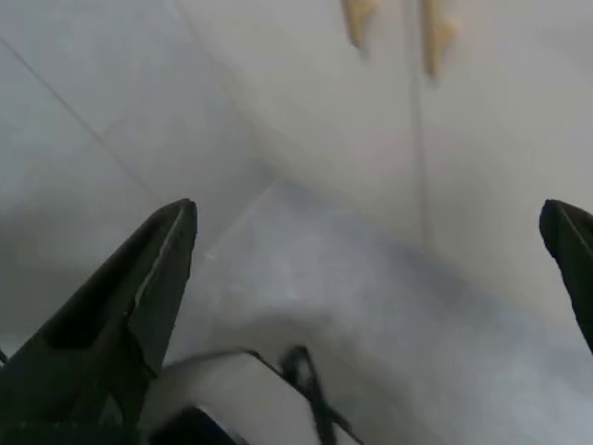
Taking 0.4 metres as the threshold, is the point at (393, 297) beyond it from the camera? True or false? Answer: True.
how far away is the point at (393, 297) from the point at (188, 316)
A rough figure will do. Use a full sentence. Answer: Going straight from the point at (188, 316) to the point at (393, 297) covers 0.44 metres.
Give me the depth of the point at (410, 183). A rough figure will do. Use a full sentence. Answer: By my estimate, the point at (410, 183) is 0.64 metres from the camera.
